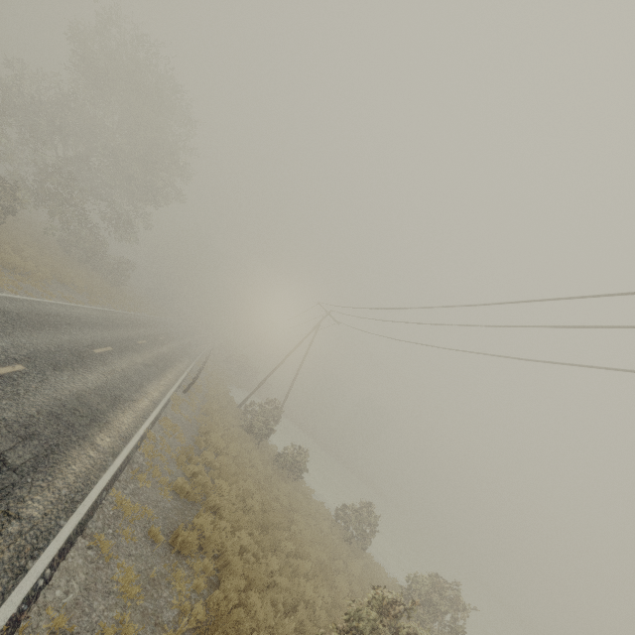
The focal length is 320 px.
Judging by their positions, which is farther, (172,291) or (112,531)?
(172,291)

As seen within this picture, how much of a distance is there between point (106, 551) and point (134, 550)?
71cm

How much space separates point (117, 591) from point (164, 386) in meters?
12.6

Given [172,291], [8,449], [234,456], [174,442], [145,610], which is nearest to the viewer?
[145,610]

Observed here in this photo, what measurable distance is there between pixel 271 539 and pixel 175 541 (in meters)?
3.78

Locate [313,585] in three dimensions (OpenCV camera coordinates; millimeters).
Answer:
(-140, 8394, 9930)

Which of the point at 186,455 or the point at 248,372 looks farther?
the point at 248,372

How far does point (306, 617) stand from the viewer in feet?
28.1

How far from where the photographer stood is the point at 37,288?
53.2 feet

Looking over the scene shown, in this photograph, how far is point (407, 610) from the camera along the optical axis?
27.6 feet

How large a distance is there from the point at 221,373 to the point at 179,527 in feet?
102

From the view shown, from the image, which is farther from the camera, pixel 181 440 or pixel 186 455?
pixel 181 440

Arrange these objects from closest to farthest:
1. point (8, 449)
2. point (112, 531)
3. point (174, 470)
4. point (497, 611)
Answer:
point (8, 449) → point (112, 531) → point (174, 470) → point (497, 611)

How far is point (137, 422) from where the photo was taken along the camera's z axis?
444 inches

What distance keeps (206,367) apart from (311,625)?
2982cm

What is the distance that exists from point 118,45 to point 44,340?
28385 mm

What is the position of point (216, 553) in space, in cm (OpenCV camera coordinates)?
(-258, 605, 815)

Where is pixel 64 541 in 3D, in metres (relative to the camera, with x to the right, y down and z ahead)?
(-4.36, 3.87, 5.49)

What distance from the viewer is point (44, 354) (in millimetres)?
10227

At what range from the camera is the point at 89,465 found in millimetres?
7500
